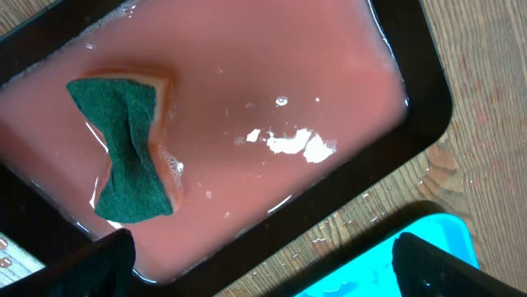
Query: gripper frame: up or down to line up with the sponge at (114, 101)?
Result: Up.
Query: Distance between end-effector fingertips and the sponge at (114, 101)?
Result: 9.9cm.
